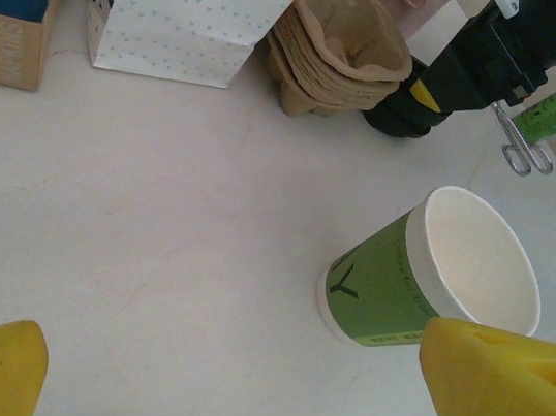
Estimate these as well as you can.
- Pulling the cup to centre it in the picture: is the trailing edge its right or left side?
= right
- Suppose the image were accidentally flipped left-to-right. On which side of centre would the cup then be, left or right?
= left
